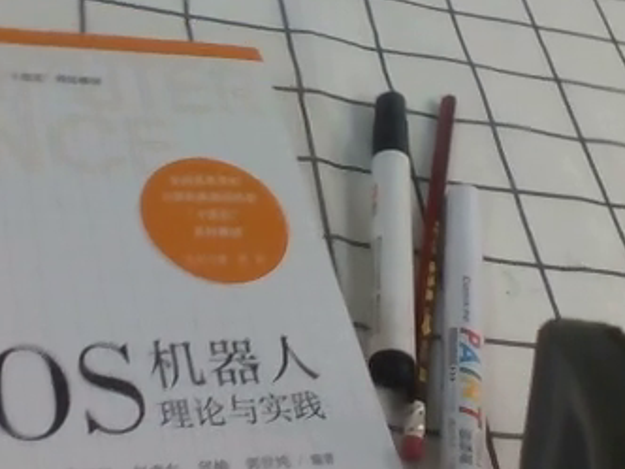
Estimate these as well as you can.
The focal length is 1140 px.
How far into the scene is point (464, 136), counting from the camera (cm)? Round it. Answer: 51 centimetres.
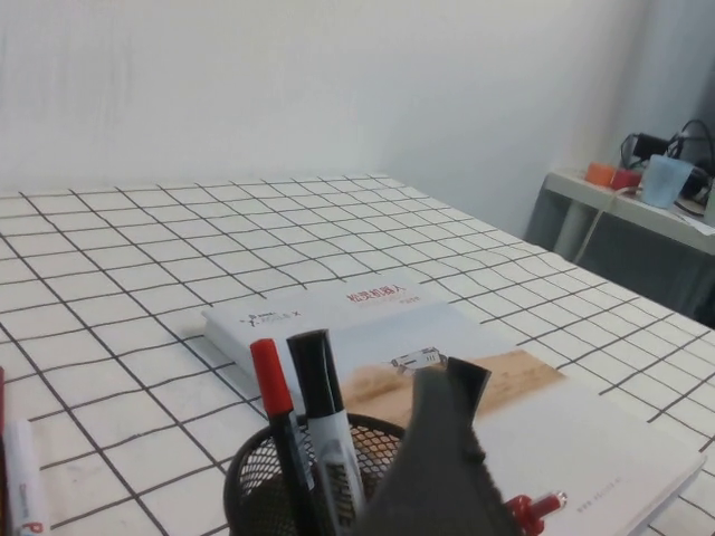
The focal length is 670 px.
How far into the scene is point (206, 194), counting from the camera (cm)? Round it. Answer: 76 centimetres.
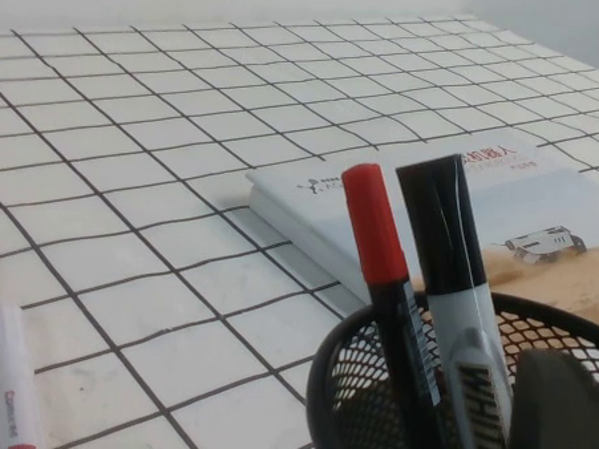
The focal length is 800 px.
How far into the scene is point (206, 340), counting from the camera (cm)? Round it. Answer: 33 centimetres.
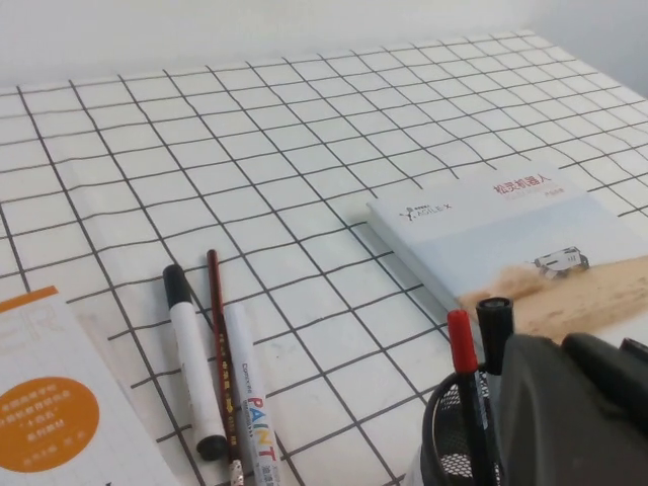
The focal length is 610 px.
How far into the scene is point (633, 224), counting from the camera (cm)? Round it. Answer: 57 centimetres.
